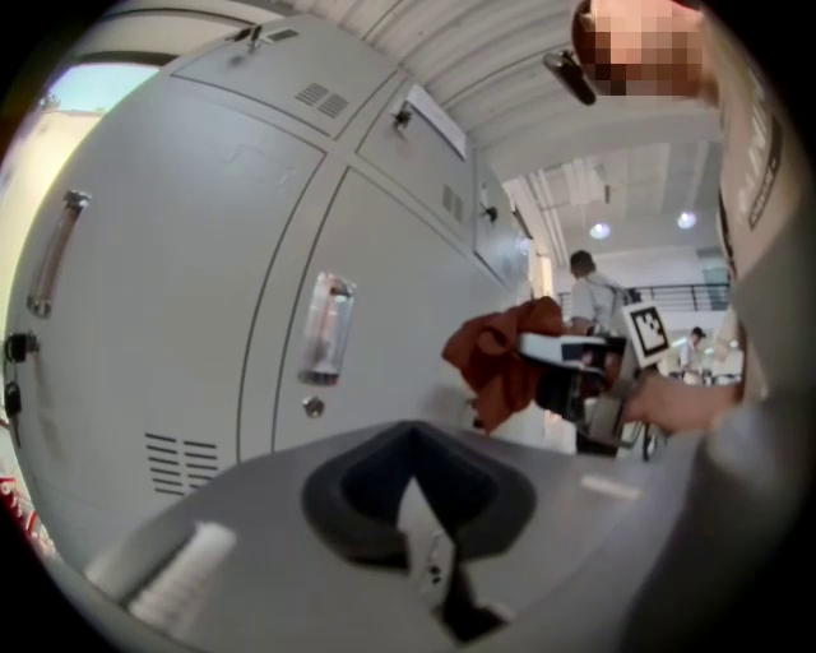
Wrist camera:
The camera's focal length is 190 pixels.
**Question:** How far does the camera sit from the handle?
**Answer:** 18.4 cm

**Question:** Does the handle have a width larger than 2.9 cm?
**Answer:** Yes

